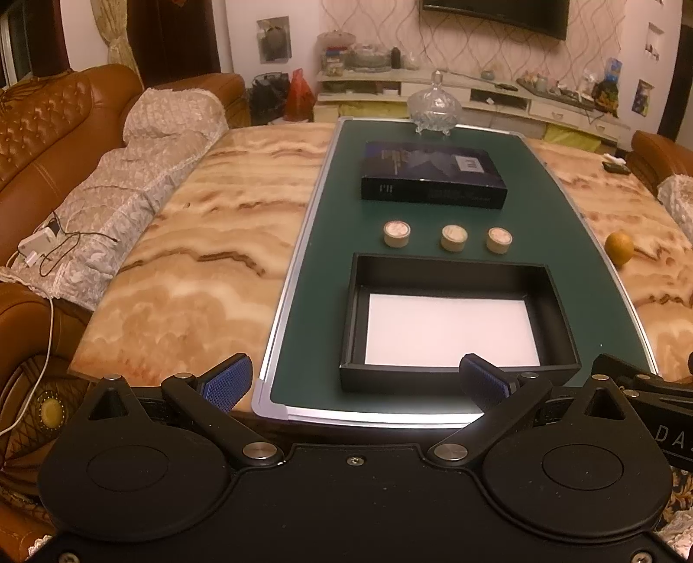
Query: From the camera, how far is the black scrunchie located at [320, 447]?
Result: Not in this picture
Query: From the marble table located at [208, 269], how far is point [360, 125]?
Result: 61.4 centimeters
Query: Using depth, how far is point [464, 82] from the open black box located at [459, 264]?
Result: 199.6 centimeters
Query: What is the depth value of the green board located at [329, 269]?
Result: 47.2 centimeters
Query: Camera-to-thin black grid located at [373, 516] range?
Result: Not found
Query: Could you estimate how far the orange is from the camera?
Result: 45.5 centimeters
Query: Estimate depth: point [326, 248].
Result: 50.4 centimeters
